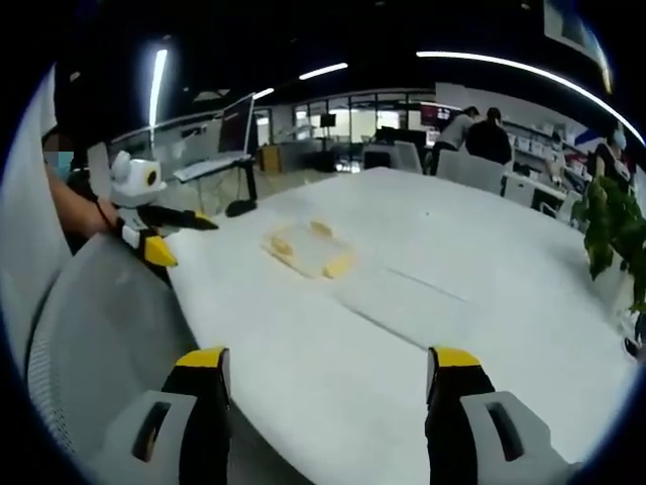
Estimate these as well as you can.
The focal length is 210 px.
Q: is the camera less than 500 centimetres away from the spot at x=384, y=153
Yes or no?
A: yes
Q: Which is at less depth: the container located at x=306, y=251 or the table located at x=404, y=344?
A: the table
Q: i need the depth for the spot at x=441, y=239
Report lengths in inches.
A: 16.7 inches
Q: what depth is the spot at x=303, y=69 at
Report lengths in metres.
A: 3.669 metres
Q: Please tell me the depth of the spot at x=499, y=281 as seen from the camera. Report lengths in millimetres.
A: 290 millimetres
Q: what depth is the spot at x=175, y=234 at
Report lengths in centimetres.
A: 51.0 centimetres
